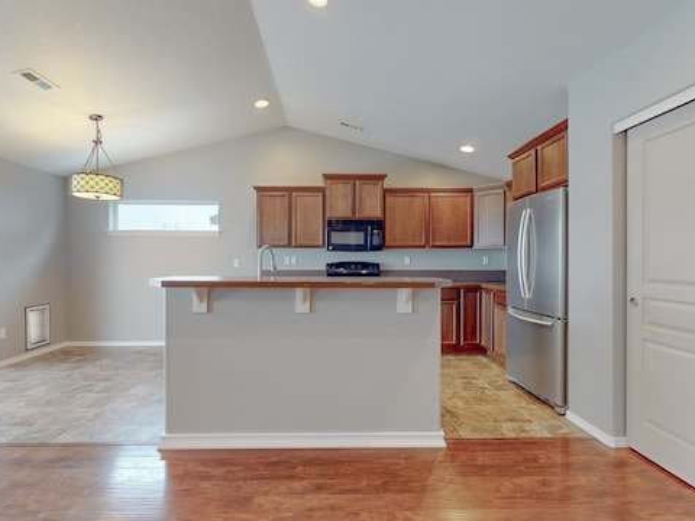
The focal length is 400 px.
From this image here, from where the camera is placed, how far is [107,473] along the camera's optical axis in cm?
221

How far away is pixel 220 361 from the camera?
2.50 meters

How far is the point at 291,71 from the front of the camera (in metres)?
3.86

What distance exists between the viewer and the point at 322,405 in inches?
100

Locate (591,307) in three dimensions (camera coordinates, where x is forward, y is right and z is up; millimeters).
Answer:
(2739, 1643, -317)

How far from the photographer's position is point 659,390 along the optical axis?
7.59ft

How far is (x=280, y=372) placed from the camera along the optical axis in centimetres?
253

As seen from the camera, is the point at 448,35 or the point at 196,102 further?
the point at 196,102

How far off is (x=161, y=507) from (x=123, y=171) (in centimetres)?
483

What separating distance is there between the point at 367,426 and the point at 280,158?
4.13 metres

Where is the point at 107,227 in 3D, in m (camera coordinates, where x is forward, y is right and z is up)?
(5.47, -3.32, 0.45)

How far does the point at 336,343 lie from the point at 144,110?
3251 millimetres

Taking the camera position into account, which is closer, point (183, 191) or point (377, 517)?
point (377, 517)

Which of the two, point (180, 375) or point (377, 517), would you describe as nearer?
point (377, 517)

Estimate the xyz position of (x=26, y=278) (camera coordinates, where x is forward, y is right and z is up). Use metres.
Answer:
(4.78, -3.90, -0.22)

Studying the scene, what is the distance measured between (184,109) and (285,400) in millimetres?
3377

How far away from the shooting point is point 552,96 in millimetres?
3221

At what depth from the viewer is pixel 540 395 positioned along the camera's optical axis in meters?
3.33

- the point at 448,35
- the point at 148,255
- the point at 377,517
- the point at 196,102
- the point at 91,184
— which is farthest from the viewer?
the point at 148,255

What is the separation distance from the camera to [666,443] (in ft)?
7.41

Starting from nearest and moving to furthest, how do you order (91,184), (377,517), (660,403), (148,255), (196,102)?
(377,517)
(660,403)
(91,184)
(196,102)
(148,255)

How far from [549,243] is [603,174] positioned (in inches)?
27.2

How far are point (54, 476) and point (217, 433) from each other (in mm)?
872
